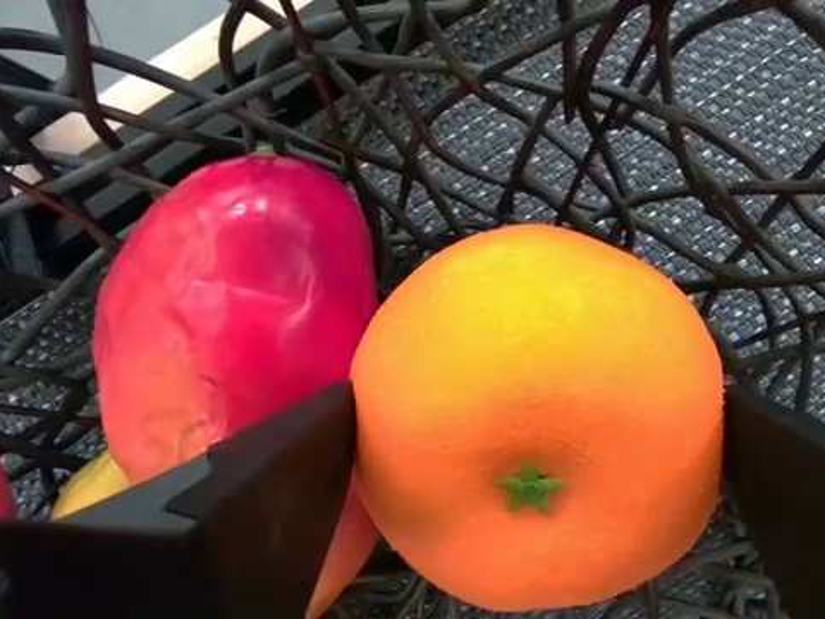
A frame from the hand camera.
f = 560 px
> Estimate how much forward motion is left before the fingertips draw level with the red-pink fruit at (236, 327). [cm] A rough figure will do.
Still 1 cm.
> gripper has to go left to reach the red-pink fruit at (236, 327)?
yes
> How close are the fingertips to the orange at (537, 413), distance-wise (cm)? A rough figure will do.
My estimate: 2 cm.
